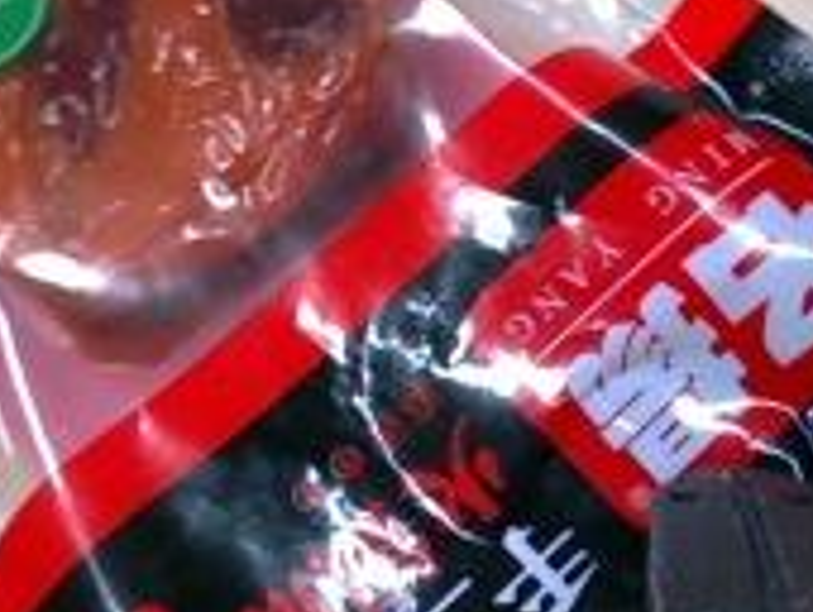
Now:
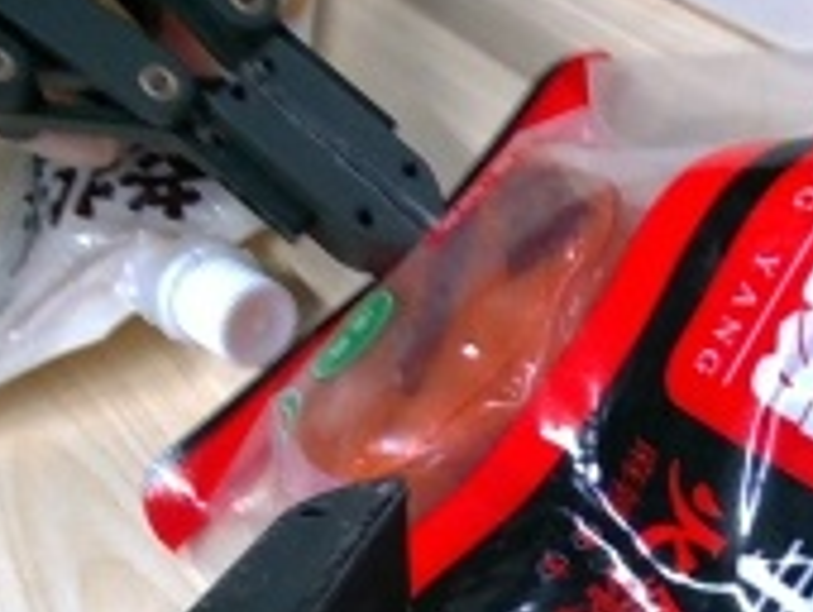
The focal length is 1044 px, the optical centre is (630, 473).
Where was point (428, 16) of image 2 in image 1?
out of view
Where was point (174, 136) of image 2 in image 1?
out of view
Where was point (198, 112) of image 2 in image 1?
out of view
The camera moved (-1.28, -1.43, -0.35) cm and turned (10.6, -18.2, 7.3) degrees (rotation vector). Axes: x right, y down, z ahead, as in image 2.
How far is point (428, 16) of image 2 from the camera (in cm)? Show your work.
Match in image 1: out of view, so can't triangulate
Depth ≈ 23.1 cm
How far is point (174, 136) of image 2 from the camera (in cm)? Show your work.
Match in image 1: out of view, so can't triangulate
Depth ≈ 16.3 cm
